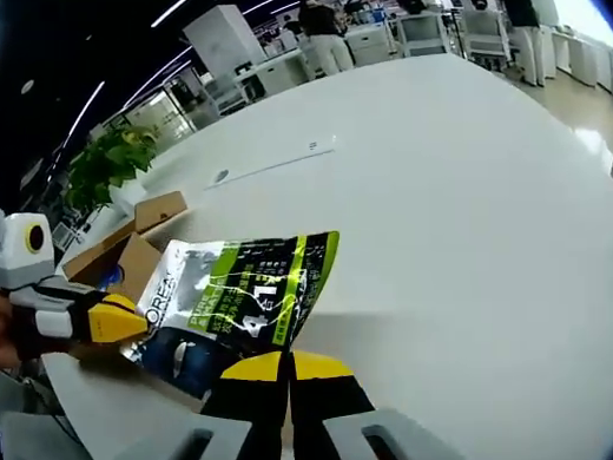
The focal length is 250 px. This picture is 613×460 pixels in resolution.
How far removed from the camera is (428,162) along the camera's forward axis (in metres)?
0.284

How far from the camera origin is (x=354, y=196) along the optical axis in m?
0.294

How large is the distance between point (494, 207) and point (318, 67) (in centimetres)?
288.6

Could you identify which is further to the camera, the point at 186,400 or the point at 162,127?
the point at 162,127

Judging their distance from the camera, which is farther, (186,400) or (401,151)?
(401,151)

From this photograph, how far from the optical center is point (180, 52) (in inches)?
164.67

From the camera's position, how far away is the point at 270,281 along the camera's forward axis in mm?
148

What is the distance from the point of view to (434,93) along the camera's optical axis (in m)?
0.412

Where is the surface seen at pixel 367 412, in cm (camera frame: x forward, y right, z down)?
(6.0, 2.0, 5.5)

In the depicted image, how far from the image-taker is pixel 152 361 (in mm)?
134

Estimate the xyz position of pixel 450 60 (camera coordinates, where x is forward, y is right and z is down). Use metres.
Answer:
(0.543, 0.462, -0.531)

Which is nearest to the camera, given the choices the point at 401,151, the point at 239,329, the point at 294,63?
the point at 239,329

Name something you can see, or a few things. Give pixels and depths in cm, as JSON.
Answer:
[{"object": "box", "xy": [132, 242], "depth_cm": 27.7}, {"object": "pouch", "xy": [238, 294], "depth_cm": 14.9}]

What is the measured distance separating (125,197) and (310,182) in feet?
2.194

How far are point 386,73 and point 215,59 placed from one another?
17.353ft

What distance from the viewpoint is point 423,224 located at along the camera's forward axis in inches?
8.95

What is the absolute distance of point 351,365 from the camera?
0.167 m

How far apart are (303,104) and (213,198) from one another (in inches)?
15.12
